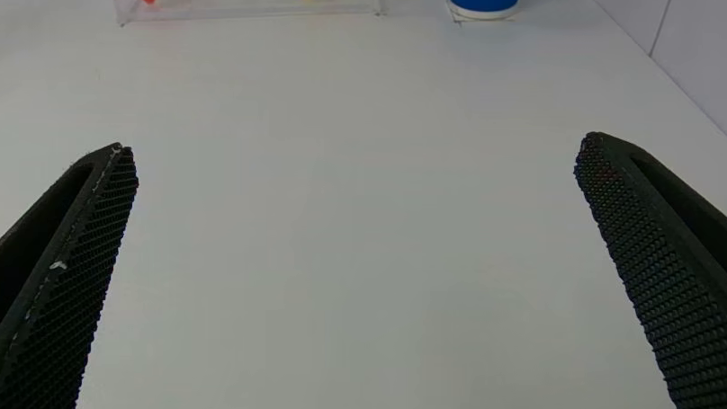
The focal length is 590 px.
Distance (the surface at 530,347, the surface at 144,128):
0.27 m.
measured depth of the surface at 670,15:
0.43 m.
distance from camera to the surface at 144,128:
0.38 m.
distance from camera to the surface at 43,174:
0.34 m.
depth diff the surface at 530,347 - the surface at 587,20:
-0.25 m.
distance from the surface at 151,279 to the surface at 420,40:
0.30 m.
